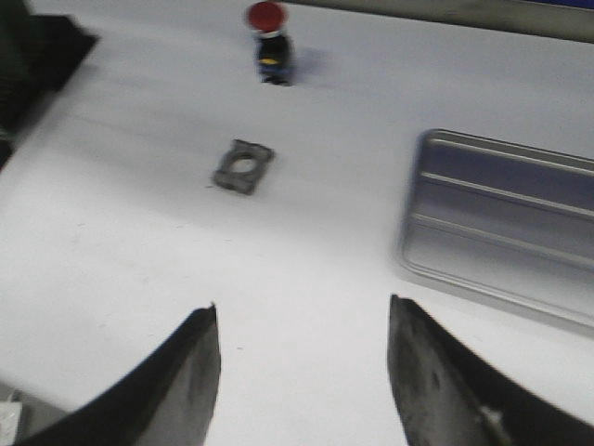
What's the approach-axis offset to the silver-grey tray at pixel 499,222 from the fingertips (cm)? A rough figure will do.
26 centimeters.
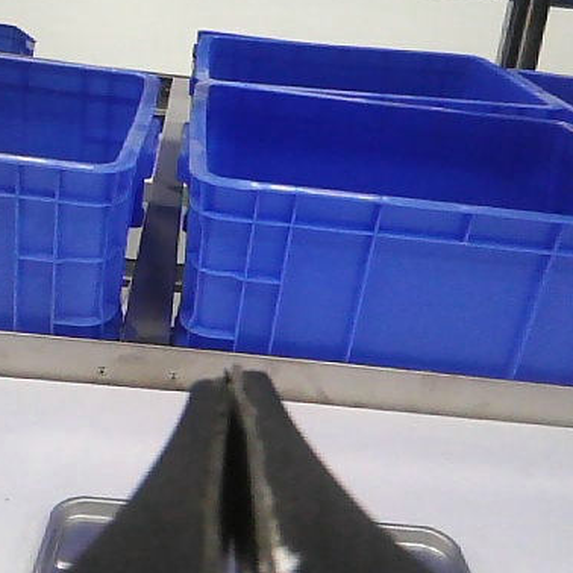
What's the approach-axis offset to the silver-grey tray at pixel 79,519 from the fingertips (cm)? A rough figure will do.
25 centimeters.
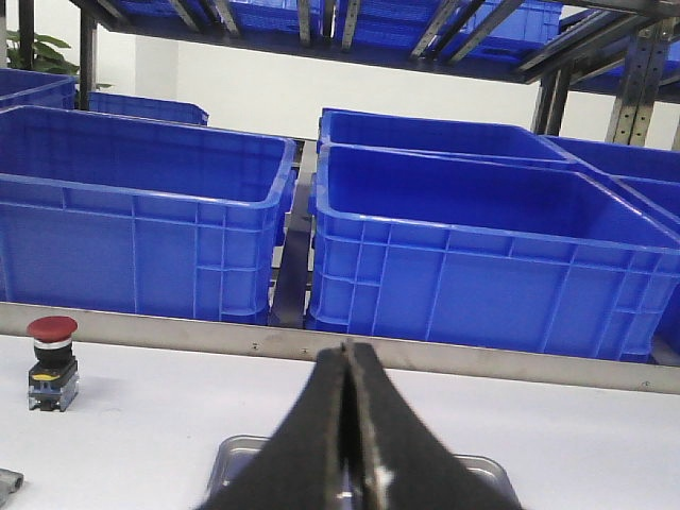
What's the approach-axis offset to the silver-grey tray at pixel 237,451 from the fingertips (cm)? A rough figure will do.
25 centimeters.
